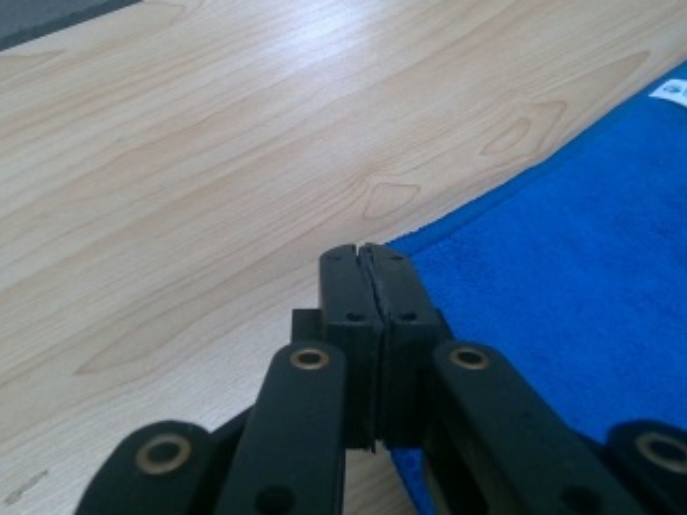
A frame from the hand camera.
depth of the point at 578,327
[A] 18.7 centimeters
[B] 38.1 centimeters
A
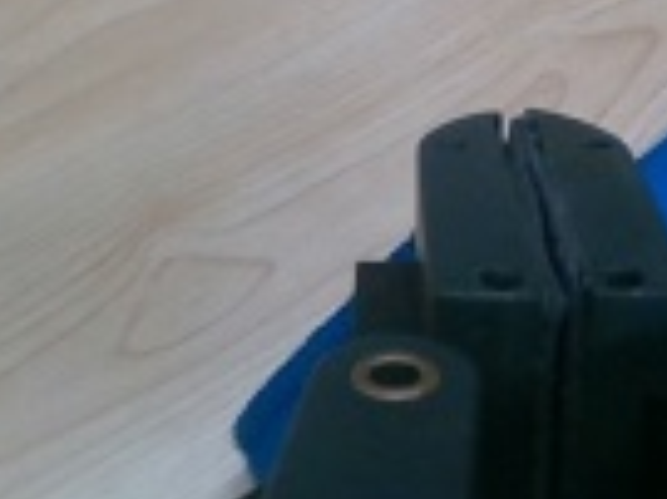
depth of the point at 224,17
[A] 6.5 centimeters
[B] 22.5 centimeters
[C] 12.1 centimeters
B
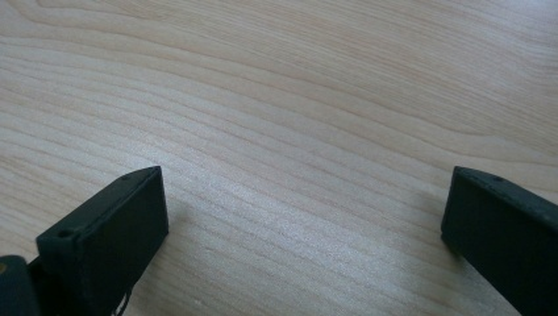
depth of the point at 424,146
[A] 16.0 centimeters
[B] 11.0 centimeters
B
